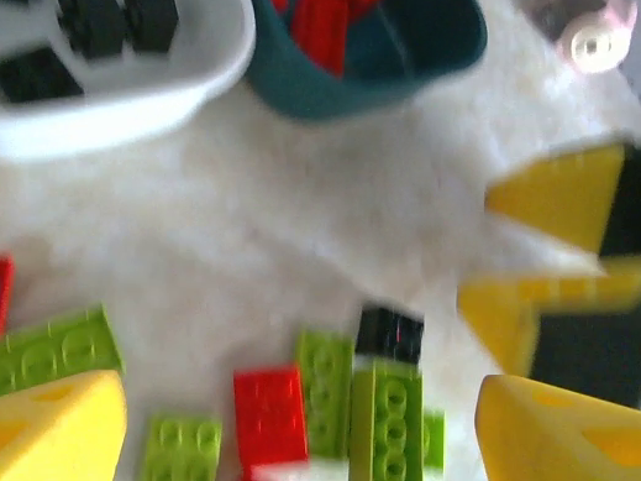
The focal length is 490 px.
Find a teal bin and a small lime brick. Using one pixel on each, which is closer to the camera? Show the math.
Teal bin: at (424, 34), depth ~ 35.5 cm
Small lime brick: at (183, 445), depth ~ 20.9 cm
Comparison: 20.9 < 35.5
Closer to the camera: small lime brick
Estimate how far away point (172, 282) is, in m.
0.249
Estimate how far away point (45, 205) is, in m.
0.234
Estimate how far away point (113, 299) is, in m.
0.234
